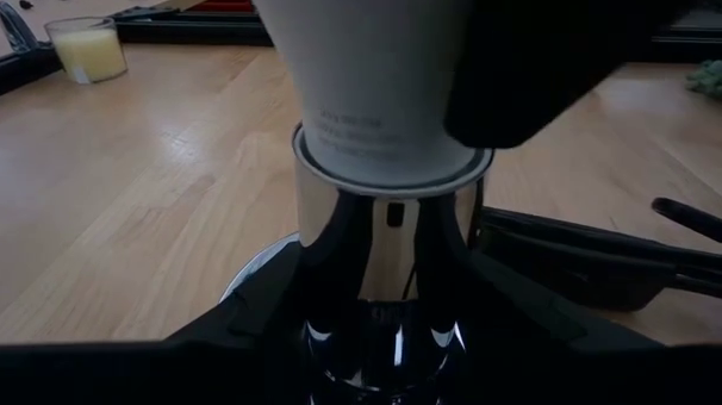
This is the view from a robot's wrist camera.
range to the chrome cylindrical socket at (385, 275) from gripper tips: 3.3 centimetres
